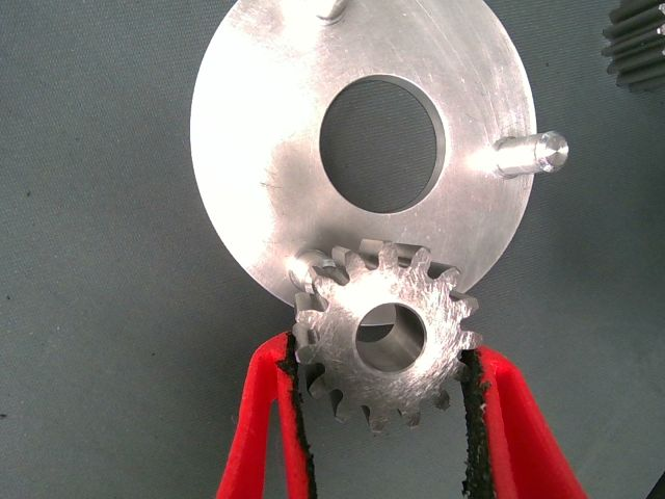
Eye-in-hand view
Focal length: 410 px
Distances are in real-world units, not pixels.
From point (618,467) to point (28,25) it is 31cm.
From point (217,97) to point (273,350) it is 9cm.
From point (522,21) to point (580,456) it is 21cm.
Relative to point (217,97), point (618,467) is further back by 8cm.
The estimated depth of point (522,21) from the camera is 16cm.
